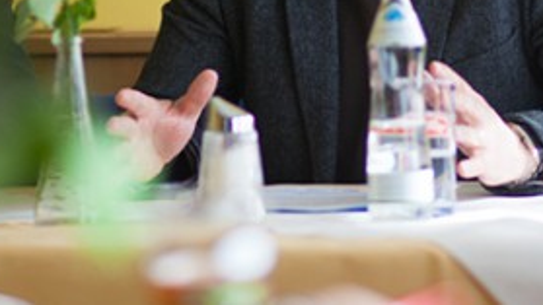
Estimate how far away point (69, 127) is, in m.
3.02
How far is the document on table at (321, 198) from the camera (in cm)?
318.0
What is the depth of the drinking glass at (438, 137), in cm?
309.8
